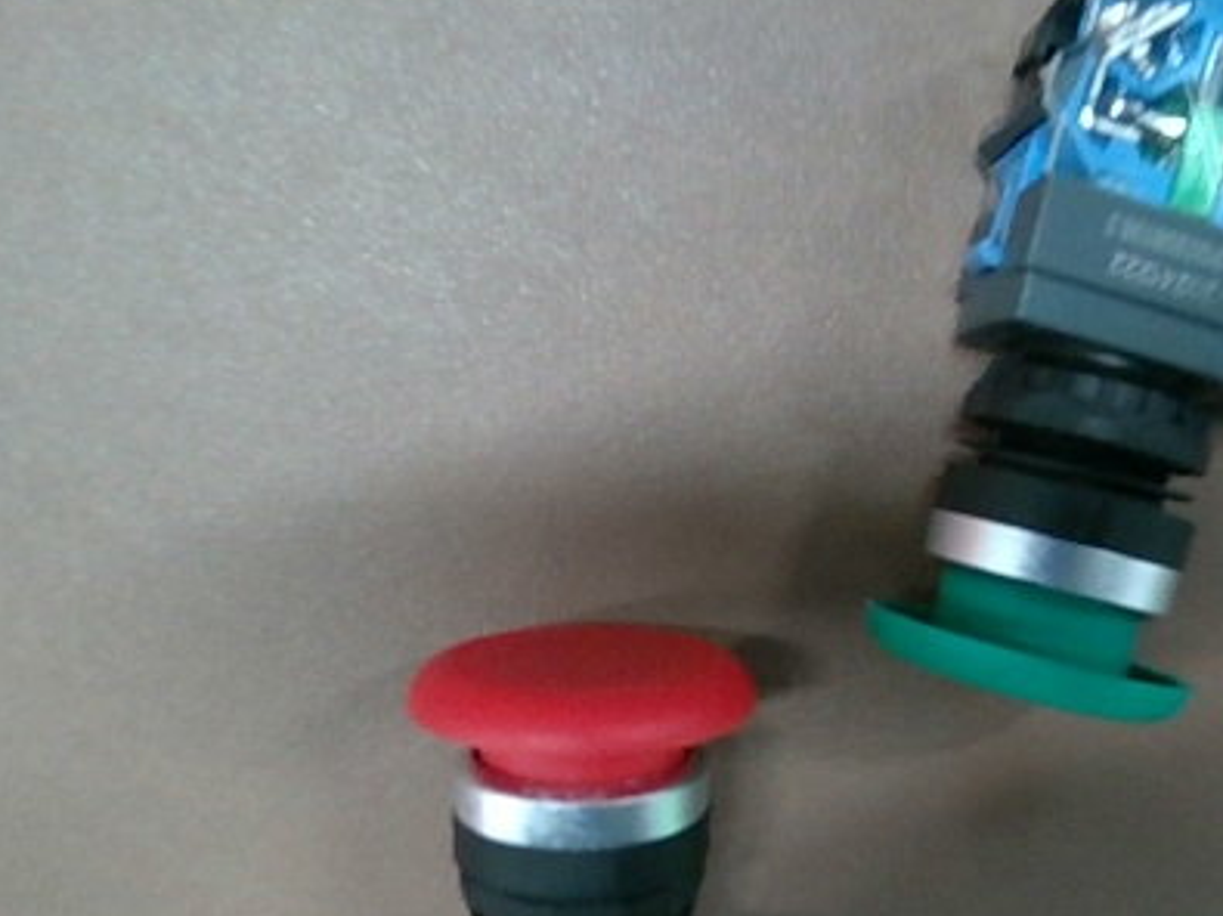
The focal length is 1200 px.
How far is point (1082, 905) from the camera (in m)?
0.170
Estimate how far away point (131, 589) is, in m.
0.148
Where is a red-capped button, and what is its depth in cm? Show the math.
Position in the image: (571, 710)
Opposite edges: (410, 708), (753, 708)
Apparent span = 753 - 410 = 343 px
Real span ≈ 3.7 cm
Depth = focal length * real span / apparent span = 1200 * 3.7 / 343 = 12.9 cm
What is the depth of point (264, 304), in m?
0.143
